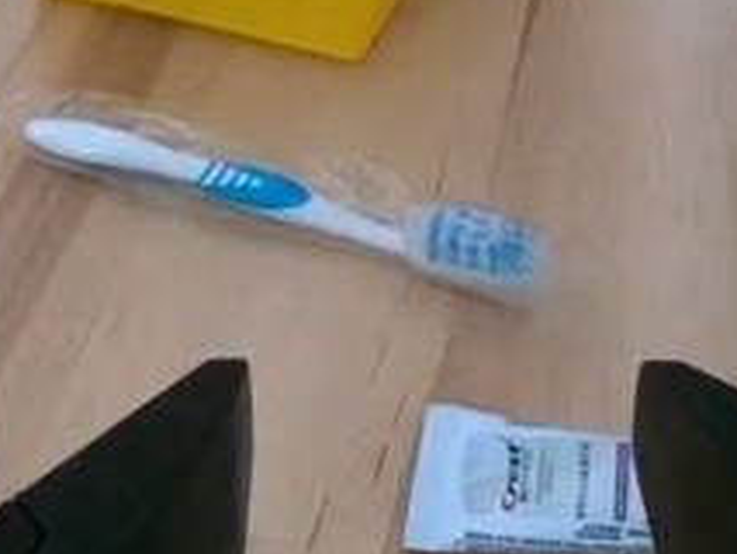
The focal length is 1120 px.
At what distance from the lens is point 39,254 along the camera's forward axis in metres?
0.309

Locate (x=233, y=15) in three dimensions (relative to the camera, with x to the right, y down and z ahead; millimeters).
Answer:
(-44, -85, 361)

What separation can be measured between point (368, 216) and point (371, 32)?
0.070 metres

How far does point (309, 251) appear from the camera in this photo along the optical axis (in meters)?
0.311

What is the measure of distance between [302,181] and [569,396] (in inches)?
3.82

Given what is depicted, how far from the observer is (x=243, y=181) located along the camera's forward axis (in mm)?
314

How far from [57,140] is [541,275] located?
0.146 metres

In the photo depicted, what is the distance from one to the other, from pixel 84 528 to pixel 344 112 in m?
0.283

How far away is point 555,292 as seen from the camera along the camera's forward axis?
30.3cm

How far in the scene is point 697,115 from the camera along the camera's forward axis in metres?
0.349

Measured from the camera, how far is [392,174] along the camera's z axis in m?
0.330

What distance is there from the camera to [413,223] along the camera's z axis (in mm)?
303

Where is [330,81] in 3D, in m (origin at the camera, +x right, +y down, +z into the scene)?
(-0.012, -0.063, 0.357)

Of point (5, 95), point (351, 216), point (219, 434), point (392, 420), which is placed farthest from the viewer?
point (5, 95)

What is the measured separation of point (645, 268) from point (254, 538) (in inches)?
5.11

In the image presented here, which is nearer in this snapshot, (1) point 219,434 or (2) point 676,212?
(1) point 219,434

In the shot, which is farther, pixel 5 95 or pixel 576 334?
pixel 5 95

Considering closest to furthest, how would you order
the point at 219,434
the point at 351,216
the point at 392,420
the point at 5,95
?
1. the point at 219,434
2. the point at 392,420
3. the point at 351,216
4. the point at 5,95

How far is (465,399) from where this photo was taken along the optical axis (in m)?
0.280

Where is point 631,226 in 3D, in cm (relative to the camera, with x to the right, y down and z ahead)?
(7.4, -1.4, 31.8)

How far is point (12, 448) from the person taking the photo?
270 mm

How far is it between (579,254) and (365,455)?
8.7cm

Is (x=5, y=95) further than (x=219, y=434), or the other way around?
(x=5, y=95)
